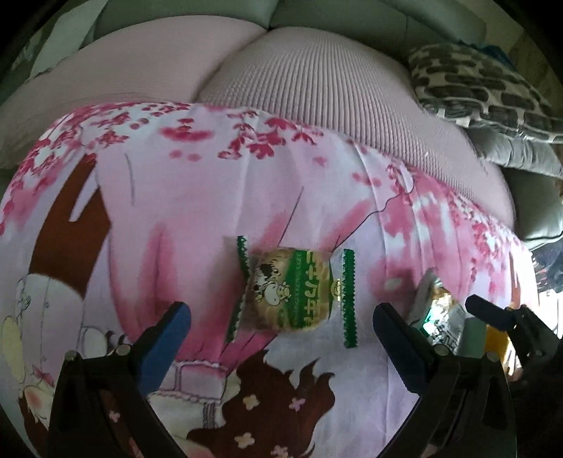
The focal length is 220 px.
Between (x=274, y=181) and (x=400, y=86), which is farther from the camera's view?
(x=400, y=86)

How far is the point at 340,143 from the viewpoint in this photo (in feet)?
0.625

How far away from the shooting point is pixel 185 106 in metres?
0.178

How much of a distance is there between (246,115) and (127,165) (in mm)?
120

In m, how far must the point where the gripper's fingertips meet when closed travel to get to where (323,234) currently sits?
0.055

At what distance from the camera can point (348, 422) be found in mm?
108

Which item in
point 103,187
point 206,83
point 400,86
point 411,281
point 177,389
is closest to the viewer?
point 177,389

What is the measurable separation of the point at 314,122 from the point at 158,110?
0.167 m

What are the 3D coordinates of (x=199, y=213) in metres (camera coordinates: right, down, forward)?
(-0.054, -0.019, 0.135)

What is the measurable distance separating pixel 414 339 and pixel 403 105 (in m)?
0.345

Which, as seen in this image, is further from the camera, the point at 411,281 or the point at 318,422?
the point at 411,281

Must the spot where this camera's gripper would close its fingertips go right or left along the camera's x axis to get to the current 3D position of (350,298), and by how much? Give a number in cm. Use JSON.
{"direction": "right", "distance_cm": 4.3}

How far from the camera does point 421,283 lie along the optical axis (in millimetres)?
144

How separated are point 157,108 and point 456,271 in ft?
1.171

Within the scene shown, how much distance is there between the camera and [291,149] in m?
0.170

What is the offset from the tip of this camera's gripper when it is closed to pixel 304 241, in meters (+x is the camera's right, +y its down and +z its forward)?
(0.016, -0.035, 0.015)

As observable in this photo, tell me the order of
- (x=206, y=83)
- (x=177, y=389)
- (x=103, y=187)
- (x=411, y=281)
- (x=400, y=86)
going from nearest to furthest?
(x=177, y=389) < (x=103, y=187) < (x=411, y=281) < (x=206, y=83) < (x=400, y=86)

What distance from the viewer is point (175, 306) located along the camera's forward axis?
0.099 metres

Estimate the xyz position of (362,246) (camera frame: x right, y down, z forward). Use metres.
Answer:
(0.061, 0.003, 0.153)

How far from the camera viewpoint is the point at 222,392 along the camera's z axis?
10.5cm

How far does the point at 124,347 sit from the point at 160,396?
0.063 meters

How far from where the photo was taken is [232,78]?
0.226 m

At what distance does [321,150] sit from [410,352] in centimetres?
16.8

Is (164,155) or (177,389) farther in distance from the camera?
(164,155)

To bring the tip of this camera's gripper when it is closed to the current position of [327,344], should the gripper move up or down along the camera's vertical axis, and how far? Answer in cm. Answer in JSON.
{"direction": "down", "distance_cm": 3.1}

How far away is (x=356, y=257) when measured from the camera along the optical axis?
0.490ft

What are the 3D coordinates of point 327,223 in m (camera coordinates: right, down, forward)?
(0.034, -0.013, 0.153)
